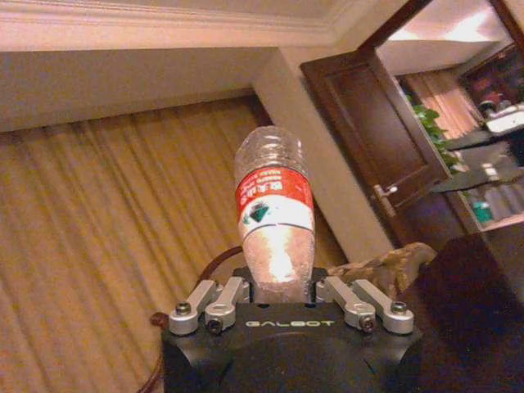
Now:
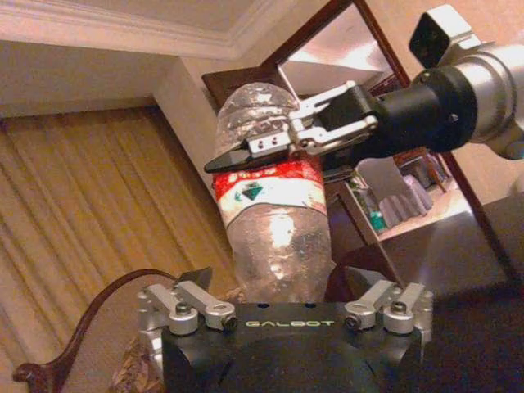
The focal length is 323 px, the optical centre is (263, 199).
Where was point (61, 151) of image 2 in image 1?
[176, 140]
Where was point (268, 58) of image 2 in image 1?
[365, 42]
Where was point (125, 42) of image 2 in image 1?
[231, 39]
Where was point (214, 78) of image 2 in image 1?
[312, 65]
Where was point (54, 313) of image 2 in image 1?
[172, 277]
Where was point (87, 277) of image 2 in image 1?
[196, 249]
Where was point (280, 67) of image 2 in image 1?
[378, 49]
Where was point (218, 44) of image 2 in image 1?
[314, 31]
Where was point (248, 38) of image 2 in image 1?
[344, 21]
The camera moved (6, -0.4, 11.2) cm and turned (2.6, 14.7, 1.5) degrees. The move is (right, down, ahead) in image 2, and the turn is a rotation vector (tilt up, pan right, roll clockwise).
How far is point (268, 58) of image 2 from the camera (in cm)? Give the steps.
Match in image 1: (365, 42)
Lens distortion: small
Corrected for the turn = (365, 42) rotated by (-2.6, -14.7, -1.5) degrees = (274, 65)
Parallax in y = 65 - 58 = 7 px, too small to triangulate
Depth by eye: about 264.7 cm
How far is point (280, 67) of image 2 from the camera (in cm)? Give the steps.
Match in image 1: (378, 49)
Lens distortion: small
Corrected for the turn = (378, 49) rotated by (-2.6, -14.7, -1.5) degrees = (286, 72)
Parallax in x = 286 - 280 = 6 px, too small to triangulate
Depth by eye: about 264.3 cm
